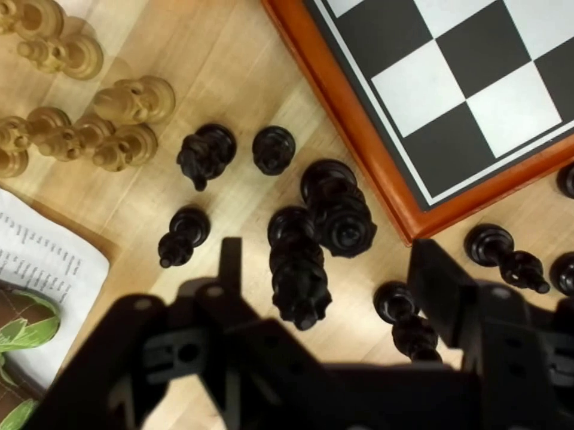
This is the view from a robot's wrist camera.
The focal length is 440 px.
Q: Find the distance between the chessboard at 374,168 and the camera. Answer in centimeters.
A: 27.9 centimeters.
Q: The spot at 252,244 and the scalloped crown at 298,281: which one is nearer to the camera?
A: The scalloped crown at 298,281.
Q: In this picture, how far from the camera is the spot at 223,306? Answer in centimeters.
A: 11.3 centimeters.
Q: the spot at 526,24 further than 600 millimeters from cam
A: No.
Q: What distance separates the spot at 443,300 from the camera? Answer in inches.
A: 5.7 inches.
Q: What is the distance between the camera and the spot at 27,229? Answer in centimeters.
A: 30.0 centimeters.
